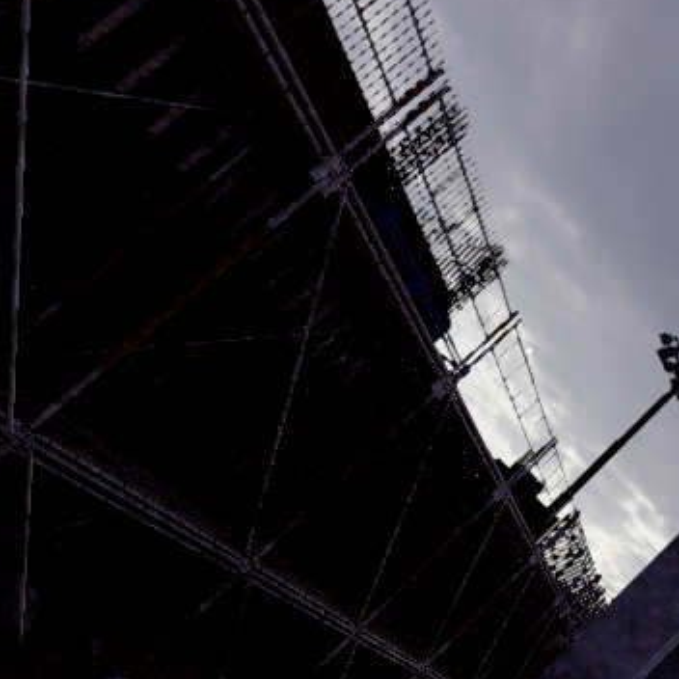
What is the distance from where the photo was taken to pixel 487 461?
1089cm

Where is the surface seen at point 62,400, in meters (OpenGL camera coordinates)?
(-2.55, -0.60, -5.88)

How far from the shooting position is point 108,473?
681cm

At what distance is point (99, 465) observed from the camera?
22.1 feet

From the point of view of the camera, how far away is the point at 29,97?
6095 mm

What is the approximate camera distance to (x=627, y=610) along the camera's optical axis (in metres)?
6.07

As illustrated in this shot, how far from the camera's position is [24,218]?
6.56 metres

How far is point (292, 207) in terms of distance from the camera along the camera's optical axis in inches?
244

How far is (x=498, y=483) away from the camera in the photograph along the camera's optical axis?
11555 millimetres

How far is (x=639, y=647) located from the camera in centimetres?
583
